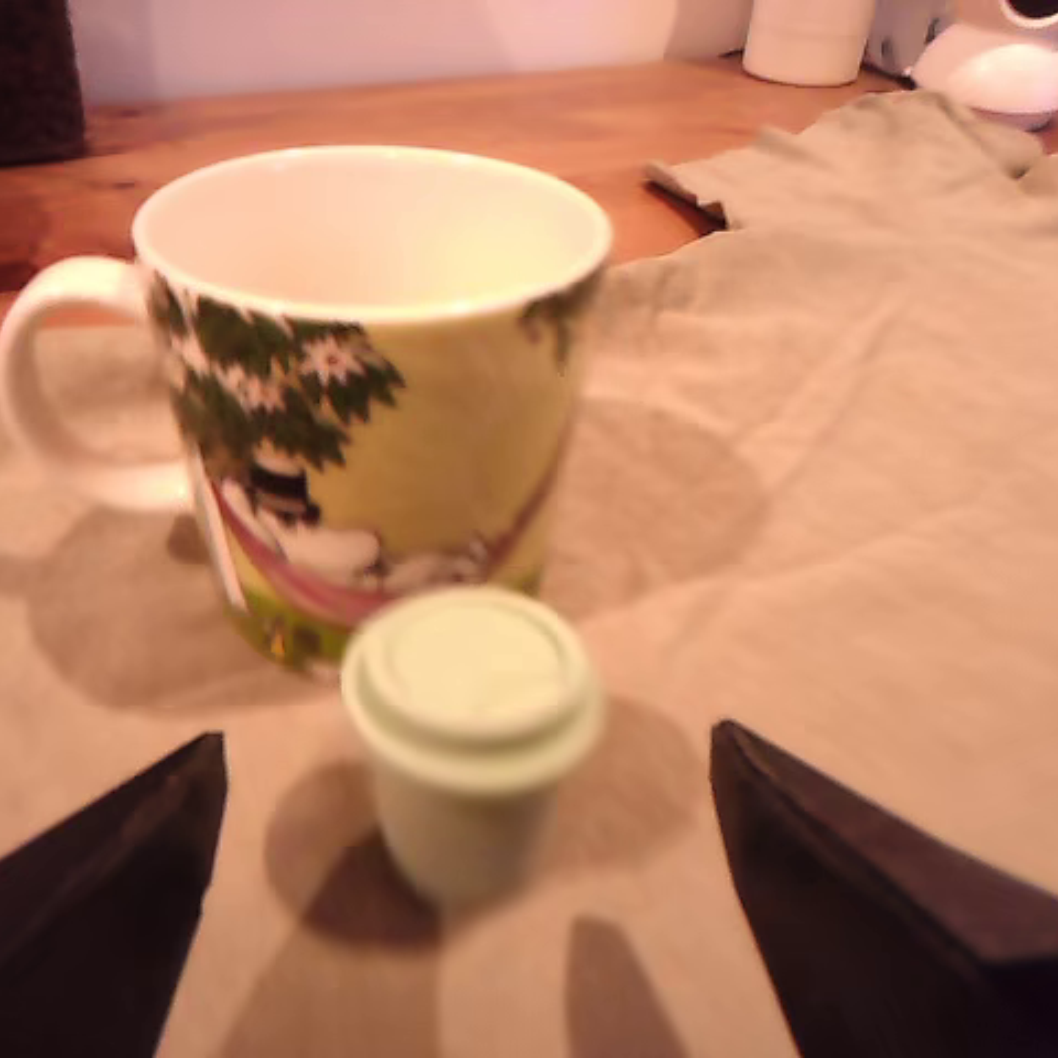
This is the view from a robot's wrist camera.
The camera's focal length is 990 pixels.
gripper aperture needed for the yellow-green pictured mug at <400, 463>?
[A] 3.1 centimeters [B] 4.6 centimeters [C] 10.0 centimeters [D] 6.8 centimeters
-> [C] 10.0 centimeters
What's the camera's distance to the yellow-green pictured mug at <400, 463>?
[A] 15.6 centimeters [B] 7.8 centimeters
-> [A] 15.6 centimeters
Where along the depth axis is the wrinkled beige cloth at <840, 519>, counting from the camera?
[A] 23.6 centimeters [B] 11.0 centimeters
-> [A] 23.6 centimeters
